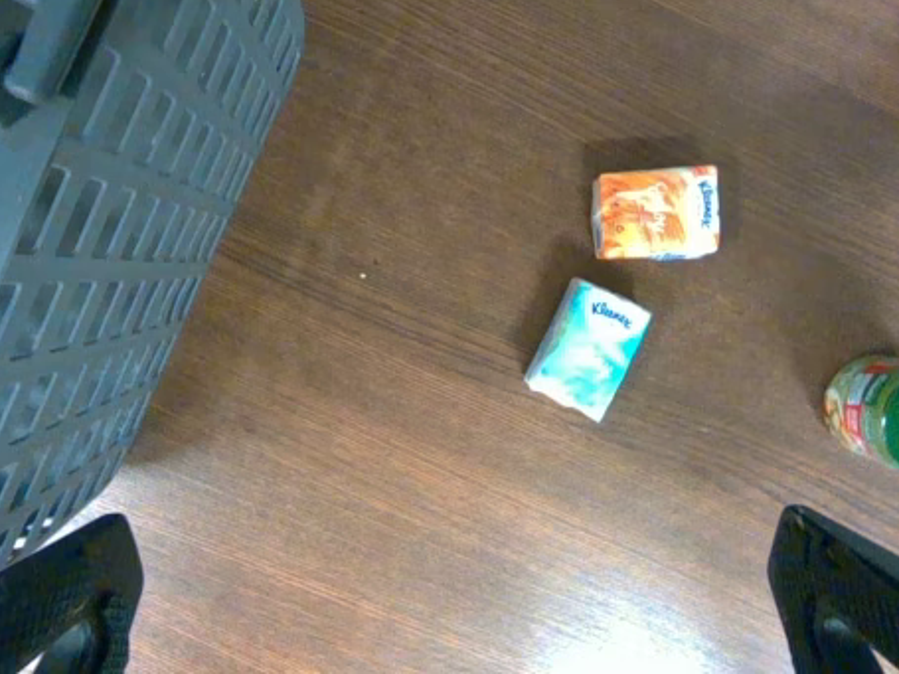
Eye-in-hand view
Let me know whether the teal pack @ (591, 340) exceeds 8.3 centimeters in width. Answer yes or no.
No.
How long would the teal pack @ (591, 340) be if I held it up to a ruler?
7.4 centimeters.
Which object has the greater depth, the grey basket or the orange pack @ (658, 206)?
The orange pack.
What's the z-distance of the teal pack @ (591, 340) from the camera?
39.2 centimeters.
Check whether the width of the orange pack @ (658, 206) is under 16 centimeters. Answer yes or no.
Yes.
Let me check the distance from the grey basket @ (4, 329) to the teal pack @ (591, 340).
29.5 centimeters.
